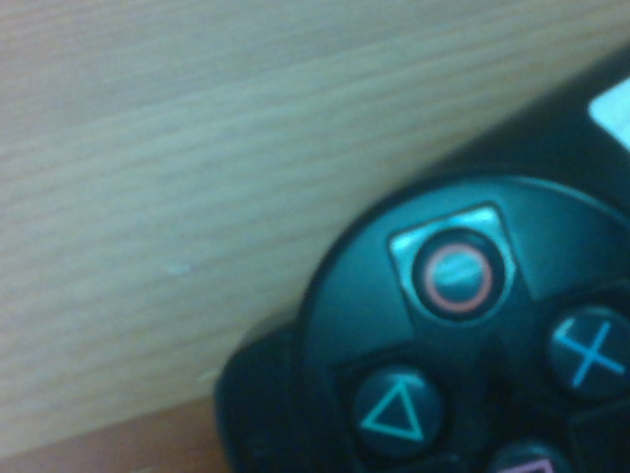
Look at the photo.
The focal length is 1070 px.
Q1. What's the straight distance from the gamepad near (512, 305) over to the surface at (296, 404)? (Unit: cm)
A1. 2.8 cm.

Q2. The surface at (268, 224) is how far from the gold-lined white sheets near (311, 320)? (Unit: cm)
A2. I can't tell, because I don't see any gold-lined white sheets.

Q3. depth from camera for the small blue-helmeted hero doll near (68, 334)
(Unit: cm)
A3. I can't spot any small blue-helmeted hero doll.

